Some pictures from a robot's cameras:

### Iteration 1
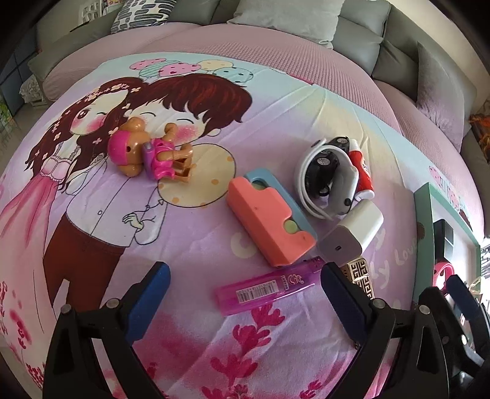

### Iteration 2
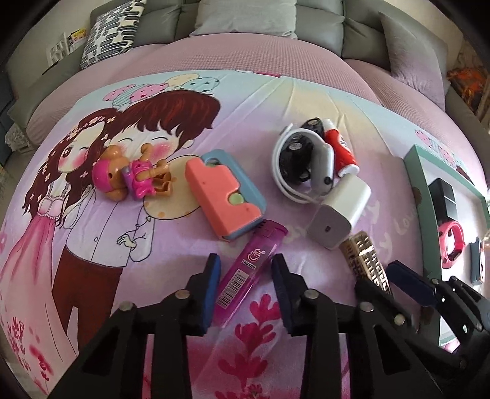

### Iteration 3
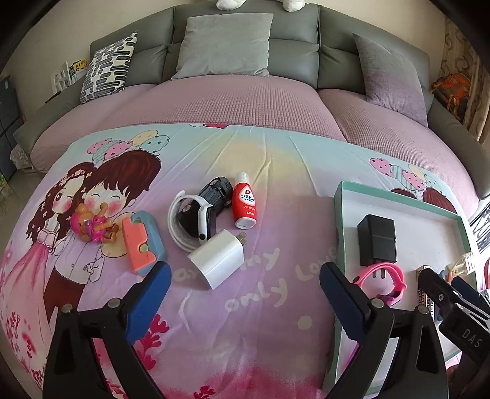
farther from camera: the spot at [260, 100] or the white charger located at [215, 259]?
the spot at [260, 100]
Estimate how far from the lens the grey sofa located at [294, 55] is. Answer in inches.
24.1 in
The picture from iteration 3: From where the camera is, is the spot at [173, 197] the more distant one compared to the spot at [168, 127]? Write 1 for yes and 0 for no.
0
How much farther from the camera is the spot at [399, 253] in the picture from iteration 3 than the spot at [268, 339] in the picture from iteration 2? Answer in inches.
2.8 in
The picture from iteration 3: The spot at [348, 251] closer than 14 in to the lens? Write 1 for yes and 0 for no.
1
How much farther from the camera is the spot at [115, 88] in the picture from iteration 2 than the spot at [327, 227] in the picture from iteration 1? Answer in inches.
4.1 in
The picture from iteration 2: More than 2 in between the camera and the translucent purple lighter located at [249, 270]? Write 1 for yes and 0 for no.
1
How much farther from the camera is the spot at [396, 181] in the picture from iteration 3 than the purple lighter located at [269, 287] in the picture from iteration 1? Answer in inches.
5.5 in
